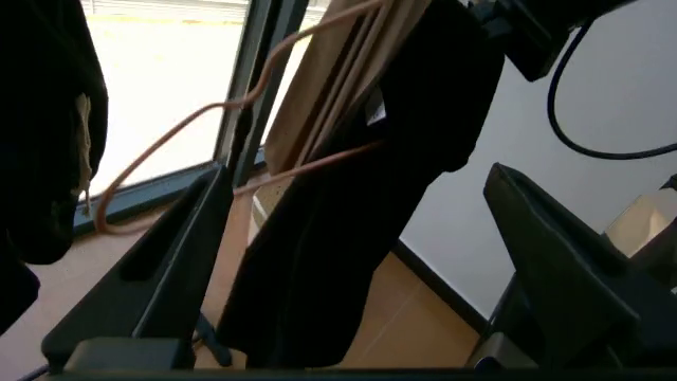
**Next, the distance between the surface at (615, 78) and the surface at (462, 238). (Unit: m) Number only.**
0.77

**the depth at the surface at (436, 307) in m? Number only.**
1.60

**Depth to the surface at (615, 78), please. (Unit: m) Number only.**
0.98

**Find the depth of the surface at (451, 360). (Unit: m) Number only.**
1.43

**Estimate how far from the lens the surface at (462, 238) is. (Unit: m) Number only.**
1.48

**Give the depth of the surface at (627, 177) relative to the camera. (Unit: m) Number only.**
1.05

